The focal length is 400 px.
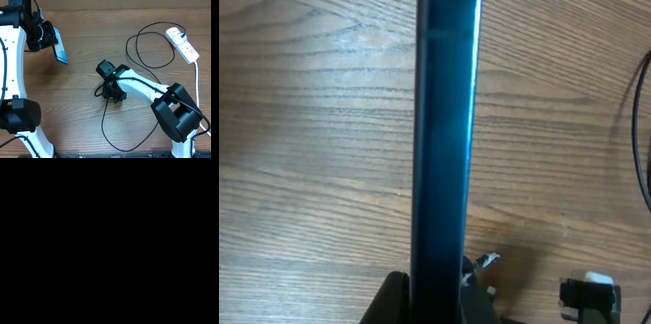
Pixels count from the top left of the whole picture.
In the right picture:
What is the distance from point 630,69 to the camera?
406mm

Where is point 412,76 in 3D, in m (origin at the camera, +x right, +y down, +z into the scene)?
(-0.018, -0.069, 0.319)

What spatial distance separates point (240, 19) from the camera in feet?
0.857

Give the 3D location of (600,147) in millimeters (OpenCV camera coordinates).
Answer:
(168, -15, 417)

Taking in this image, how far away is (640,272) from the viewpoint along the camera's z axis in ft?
1.618

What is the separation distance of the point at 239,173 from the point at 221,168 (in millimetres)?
12

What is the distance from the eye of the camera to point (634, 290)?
498mm

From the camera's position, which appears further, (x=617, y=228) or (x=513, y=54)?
(x=617, y=228)

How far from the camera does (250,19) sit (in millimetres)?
263

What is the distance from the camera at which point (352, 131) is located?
311 mm

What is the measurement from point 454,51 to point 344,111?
0.831 feet

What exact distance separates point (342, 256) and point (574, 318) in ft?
0.634

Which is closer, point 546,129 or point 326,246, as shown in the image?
point 326,246

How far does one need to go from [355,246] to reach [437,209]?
0.927 feet

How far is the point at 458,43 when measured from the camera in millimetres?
63

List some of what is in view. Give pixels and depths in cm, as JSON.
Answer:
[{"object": "thin blue-screened phone", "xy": [449, 112], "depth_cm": 6.7}]

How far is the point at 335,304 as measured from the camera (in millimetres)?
345

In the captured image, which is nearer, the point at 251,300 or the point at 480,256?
the point at 251,300
